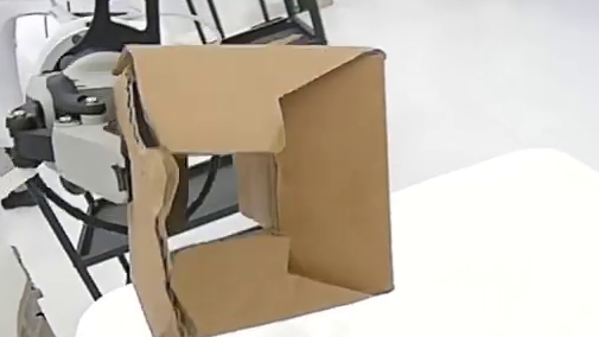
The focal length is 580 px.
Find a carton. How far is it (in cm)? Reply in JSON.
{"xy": [272, 190], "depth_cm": 17.8}
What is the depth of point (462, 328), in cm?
47.6
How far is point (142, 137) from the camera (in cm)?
15.8
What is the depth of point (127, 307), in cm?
63.4
